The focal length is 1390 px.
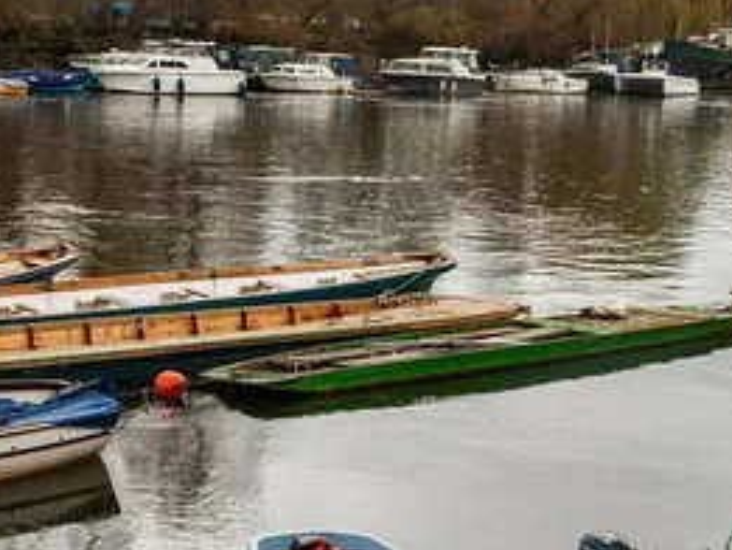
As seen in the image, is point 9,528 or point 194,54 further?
point 194,54

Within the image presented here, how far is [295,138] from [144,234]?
74.5 ft

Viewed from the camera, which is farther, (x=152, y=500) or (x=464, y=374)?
(x=464, y=374)

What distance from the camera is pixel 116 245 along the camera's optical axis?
2749cm

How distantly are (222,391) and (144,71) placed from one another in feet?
170

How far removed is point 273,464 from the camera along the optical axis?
15.4 metres

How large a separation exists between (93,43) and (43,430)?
62.6m

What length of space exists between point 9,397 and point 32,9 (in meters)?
60.2

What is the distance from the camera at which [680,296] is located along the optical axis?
85.2ft

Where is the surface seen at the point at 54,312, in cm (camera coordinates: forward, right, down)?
(1834, -414, 51)

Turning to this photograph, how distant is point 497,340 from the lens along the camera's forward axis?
19698 mm

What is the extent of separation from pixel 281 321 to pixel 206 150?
27.2 meters

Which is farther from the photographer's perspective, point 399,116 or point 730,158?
point 399,116

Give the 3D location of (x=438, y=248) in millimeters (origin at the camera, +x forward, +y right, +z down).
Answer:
(29428, 1516, -565)

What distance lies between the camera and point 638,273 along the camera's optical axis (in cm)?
2798

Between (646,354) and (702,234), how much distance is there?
42.7ft

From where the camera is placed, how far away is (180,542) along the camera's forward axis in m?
13.1

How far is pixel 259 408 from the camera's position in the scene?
17.2 meters

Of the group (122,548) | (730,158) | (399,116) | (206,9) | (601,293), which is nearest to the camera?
(122,548)

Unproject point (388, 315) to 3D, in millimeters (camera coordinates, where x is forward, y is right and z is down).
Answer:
(20300, 316, 585)

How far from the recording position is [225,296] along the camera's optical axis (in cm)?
2028

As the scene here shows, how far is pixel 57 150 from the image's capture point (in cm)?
4306

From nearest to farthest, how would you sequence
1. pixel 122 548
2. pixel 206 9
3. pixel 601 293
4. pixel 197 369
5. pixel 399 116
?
pixel 122 548 < pixel 197 369 < pixel 601 293 < pixel 399 116 < pixel 206 9
